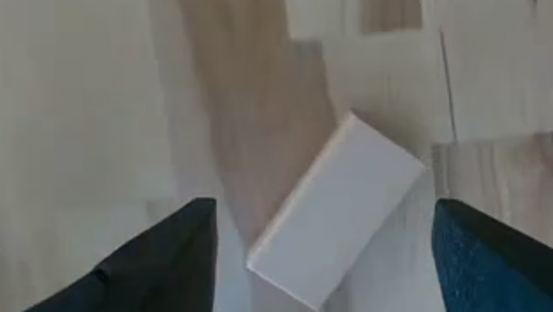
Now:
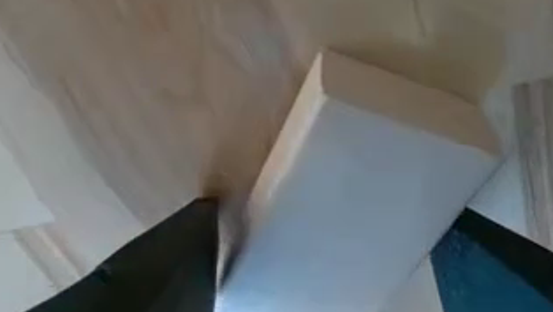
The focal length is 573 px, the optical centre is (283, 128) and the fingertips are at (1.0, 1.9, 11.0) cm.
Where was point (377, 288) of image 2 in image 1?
[350, 249]
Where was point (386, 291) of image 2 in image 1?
[356, 252]
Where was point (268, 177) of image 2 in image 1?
[314, 168]
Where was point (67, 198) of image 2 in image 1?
[191, 181]
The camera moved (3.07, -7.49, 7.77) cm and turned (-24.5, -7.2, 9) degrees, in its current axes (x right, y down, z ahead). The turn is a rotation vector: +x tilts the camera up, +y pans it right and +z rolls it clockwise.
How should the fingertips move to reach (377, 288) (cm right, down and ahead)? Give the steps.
Same point in image 1: (350, 249)
Lens distortion: small
Without the rotation = (350, 249) rotated by (24.5, 7.2, -9) degrees = (425, -18)
Shift in y = -18 - 288 = -306 px
Pixels from centre = -18 - 128 = -146 px
Depth = (focal length * move down - pixels from centre * move ahead) / shift = (573 * (-7.49) - (-146) * 7.77) / (-306) = (-4291.77 - (-1134.42)) / (-306) = -3157.35 / (-306) = 10.3 cm
Right of the camera = (x - centre x) * depth / focal length = (377 - 283) * 10.3 / 573 = 1.7 cm
Down from the camera = (y - centre y) * depth / focal length = (288 - 128) * 10.3 / 573 = 2.9 cm
Offset = (right, down, depth) - fingertips = (1.7, 2.9, 10.3) - (1.0, 1.9, 11.0) = (0.7, 1.0, -0.7) cm
Is that point where the fingertips would close? yes
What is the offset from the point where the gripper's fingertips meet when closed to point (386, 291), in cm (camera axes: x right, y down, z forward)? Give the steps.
Same point in image 1: (356, 252)
Lens distortion: small
Without the rotation = (356, 252) rotated by (24.5, 7.2, -9) degrees = (432, -16)
Shift in y = -16 - 291 = -307 px
Pixels from centre = -16 - 128 = -144 px
Depth = (focal length * move down - pixels from centre * move ahead) / shift = (573 * (-7.49) - (-144) * 7.77) / (-307) = (-4291.77 - (-1118.88)) / (-307) = -3172.89 / (-307) = 10.3 cm
Right of the camera = (x - centre x) * depth / focal length = (386 - 283) * 10.3 / 573 = 1.9 cm
Down from the camera = (y - centre y) * depth / focal length = (291 - 128) * 10.3 / 573 = 2.9 cm
Offset = (right, down, depth) - fingertips = (1.9, 2.9, 10.3) - (1.0, 1.9, 11.0) = (0.9, 1.0, -0.7) cm
Is that point where the fingertips would close? yes
